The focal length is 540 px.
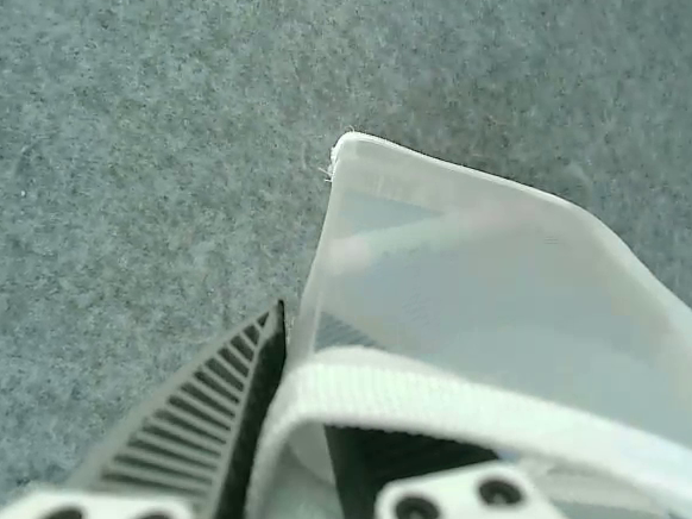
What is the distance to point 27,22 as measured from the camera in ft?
0.734

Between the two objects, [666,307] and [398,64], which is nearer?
[398,64]

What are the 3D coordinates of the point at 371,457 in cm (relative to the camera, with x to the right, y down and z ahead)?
(0.4, 3.3, 9.1)

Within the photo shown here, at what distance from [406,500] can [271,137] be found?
21.2cm

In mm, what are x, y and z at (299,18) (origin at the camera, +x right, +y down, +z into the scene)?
(-22, -115, 257)

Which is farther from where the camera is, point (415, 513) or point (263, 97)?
point (263, 97)

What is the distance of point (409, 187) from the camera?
0.272 meters

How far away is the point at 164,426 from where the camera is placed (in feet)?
0.302

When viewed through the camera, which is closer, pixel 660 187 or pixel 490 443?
pixel 490 443

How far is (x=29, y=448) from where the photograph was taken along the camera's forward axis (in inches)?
9.61

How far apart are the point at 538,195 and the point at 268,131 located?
15.7cm

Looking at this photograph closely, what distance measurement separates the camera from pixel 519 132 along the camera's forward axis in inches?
11.80

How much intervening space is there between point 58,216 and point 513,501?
0.226m

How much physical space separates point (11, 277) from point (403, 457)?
21.3cm

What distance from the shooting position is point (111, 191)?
241mm

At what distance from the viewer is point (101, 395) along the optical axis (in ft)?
0.822

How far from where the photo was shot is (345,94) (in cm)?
26.8
